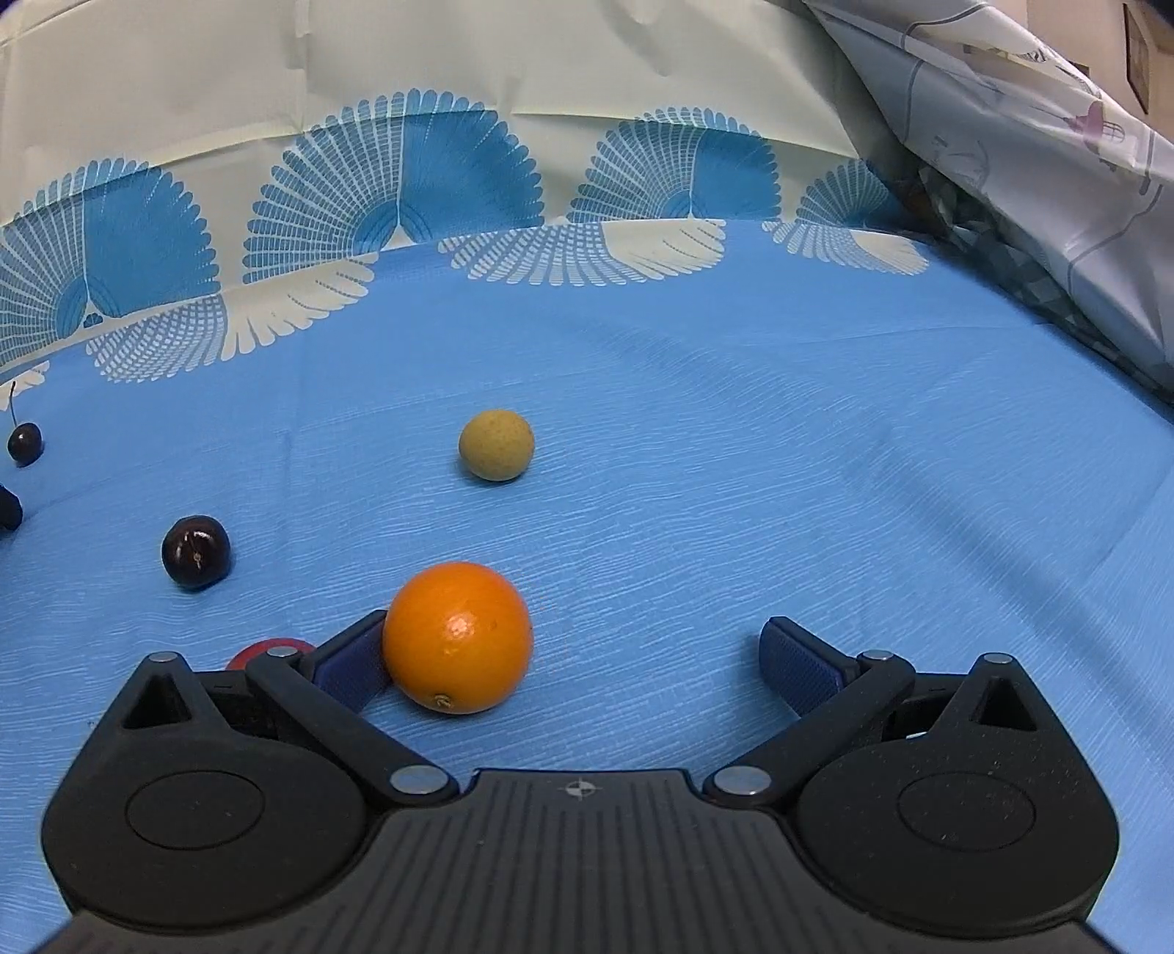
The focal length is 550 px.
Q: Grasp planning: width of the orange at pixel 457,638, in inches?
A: 1.4in
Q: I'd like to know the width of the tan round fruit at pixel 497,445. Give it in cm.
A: 2.7cm
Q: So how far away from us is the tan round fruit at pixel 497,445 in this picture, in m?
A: 0.188m
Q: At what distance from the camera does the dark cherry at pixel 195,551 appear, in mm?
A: 149mm
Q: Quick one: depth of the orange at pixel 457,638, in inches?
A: 4.7in
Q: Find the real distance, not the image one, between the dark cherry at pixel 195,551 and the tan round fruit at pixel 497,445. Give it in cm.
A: 11.2cm
